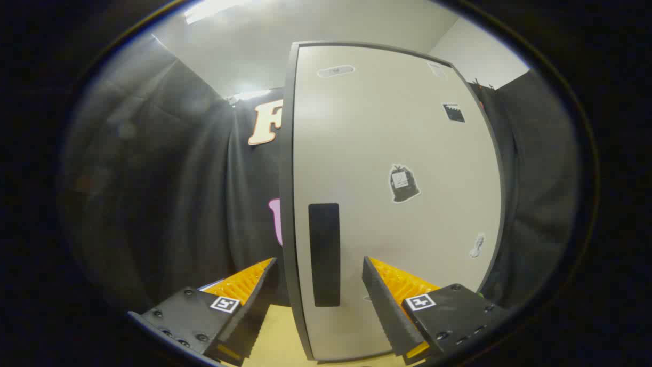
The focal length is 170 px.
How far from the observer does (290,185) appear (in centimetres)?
18.5

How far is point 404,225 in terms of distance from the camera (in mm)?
177

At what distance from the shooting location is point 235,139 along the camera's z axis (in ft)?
2.931

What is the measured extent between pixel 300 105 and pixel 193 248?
80.9cm

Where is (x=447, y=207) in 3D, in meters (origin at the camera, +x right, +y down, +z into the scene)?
(0.149, 0.032, 0.176)

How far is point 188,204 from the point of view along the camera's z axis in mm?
600

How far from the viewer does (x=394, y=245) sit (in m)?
0.175

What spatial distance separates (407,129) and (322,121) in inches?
4.04

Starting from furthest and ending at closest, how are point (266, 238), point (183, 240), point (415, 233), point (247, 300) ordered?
point (266, 238) > point (183, 240) > point (415, 233) > point (247, 300)

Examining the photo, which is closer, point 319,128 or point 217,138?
point 319,128

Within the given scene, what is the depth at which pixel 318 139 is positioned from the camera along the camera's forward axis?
7.61 inches

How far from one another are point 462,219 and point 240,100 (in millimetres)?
1332

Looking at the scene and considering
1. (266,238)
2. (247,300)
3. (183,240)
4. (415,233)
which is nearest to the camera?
(247,300)

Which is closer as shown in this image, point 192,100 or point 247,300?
point 247,300

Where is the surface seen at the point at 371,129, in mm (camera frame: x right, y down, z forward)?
(53, -73, 191)

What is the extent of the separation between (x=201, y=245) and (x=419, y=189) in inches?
34.64

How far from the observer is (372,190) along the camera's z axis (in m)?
0.181

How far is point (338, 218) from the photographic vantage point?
18.4 centimetres

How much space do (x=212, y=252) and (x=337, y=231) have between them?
2.682ft

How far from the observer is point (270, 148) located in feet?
2.791

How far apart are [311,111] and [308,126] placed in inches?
1.00

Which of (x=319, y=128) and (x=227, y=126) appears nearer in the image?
(x=319, y=128)

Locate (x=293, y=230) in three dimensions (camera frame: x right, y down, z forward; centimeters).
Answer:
(-3.6, 6.0, 18.5)
